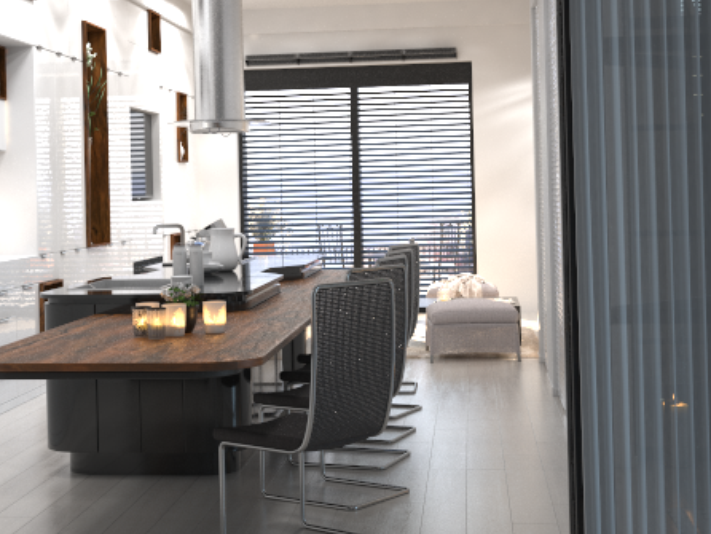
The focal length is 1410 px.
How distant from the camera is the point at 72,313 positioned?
6655 mm

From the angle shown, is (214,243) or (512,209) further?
(512,209)

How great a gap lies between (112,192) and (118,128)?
604mm

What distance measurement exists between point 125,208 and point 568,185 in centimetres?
962

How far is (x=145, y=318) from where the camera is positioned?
5.48 metres

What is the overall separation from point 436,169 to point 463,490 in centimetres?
926

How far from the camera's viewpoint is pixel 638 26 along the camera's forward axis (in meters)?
2.45

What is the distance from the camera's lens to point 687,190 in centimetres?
246

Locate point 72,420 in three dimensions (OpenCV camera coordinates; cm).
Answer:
(-134, 73, 668)

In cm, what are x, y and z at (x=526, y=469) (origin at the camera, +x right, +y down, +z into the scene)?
(81, 96, 688)

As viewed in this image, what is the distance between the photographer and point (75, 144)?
10501 mm

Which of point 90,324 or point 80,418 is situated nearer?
point 90,324

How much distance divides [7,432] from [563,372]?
10.8 feet

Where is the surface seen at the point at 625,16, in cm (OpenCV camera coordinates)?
(46, -43, 244)

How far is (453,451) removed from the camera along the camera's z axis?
7.35 meters

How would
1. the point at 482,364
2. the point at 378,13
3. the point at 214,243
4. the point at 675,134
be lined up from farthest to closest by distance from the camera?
the point at 378,13
the point at 482,364
the point at 214,243
the point at 675,134

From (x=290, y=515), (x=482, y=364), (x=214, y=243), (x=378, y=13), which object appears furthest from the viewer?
(x=378, y=13)

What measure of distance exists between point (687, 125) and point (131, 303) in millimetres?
4510

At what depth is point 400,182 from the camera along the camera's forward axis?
50.8ft

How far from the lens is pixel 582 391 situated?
2498 millimetres

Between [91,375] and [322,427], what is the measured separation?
0.90 meters

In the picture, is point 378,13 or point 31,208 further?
point 378,13

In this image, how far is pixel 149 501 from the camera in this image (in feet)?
20.5
